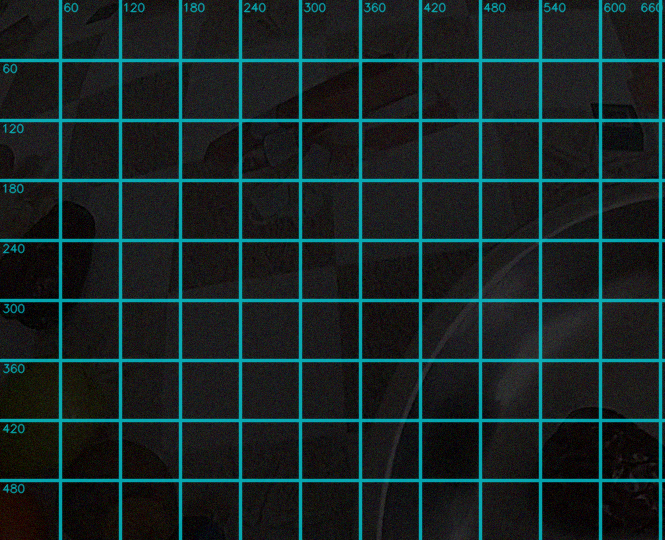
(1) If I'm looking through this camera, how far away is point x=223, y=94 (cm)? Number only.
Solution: 25.8
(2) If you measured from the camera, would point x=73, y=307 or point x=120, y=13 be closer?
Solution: point x=73, y=307
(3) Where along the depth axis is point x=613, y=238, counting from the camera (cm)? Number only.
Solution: 16.8
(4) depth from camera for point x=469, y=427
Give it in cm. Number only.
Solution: 16.4
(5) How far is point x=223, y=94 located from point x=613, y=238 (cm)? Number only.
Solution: 17.6
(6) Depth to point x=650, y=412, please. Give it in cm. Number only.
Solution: 16.2
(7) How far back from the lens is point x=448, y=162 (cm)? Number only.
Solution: 22.0
